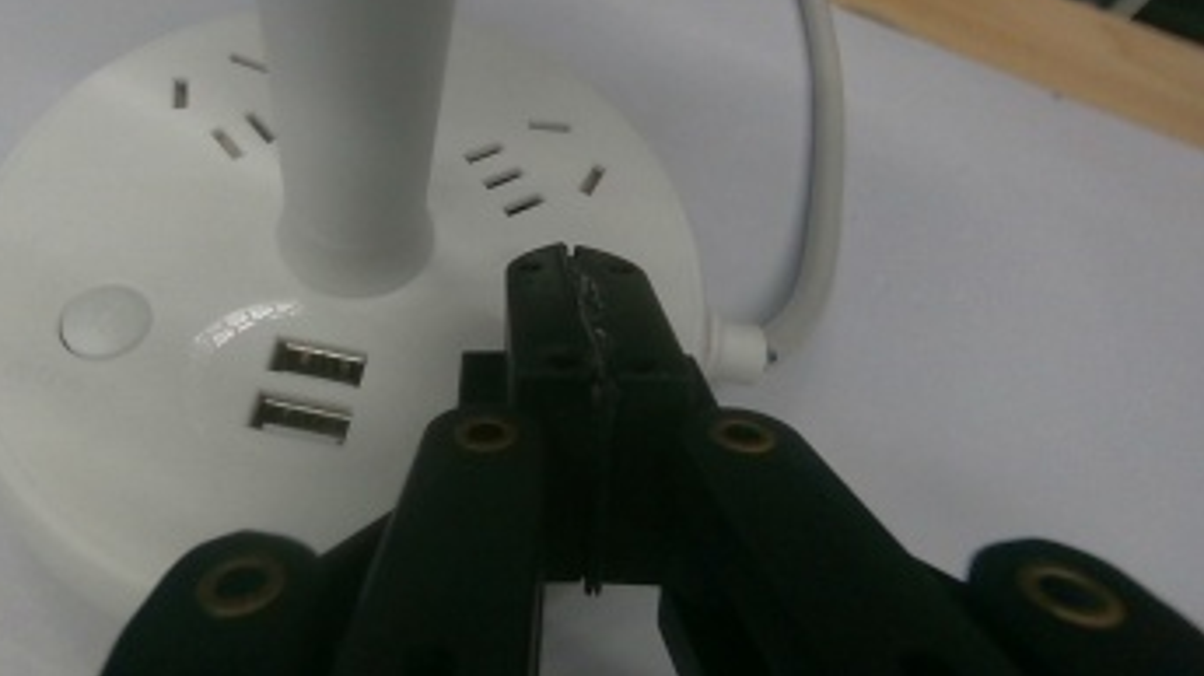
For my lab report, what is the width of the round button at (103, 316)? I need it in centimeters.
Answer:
1.2 centimeters
